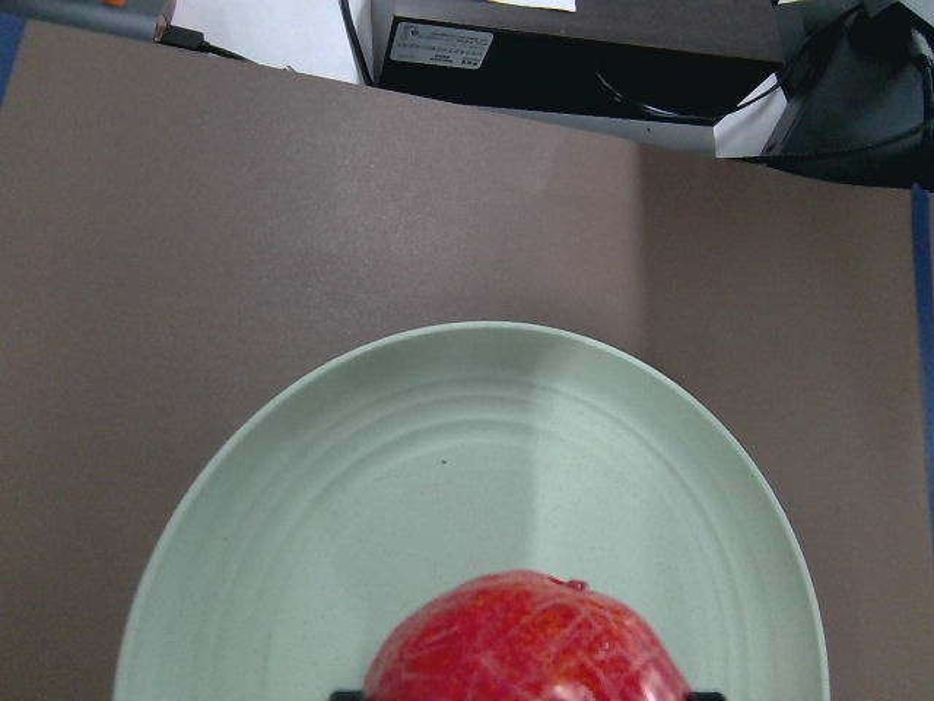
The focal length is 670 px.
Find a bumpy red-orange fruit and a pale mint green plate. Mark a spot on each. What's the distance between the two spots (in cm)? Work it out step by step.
Bumpy red-orange fruit: pixel (526, 643), depth ≈ 17.1 cm
Pale mint green plate: pixel (438, 468), depth ≈ 24.4 cm
Gap across the image ≈ 4.0 cm
Depth gap = 24.4 - 17.1 = 7.3 cm
Distance = sqrt(gap across the image^2 + depth gap^2) = sqrt(4.0^2 + 7.3^2) = 8.3 cm
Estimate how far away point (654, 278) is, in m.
0.293
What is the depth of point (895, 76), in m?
0.438
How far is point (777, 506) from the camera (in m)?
0.247
